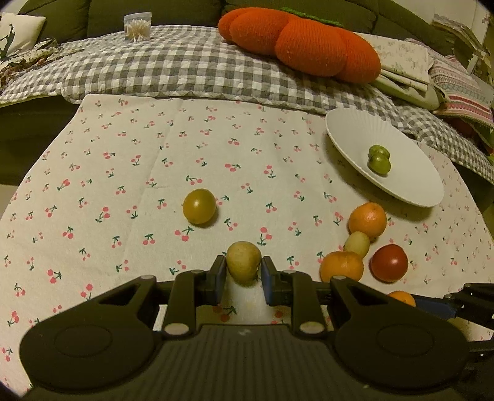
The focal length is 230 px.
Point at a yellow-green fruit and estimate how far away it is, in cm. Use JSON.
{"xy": [243, 262], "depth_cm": 14.1}
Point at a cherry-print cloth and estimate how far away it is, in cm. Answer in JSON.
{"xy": [123, 173], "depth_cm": 22.1}
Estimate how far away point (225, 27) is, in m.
0.356
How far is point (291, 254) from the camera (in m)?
0.192
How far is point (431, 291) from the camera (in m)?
0.179
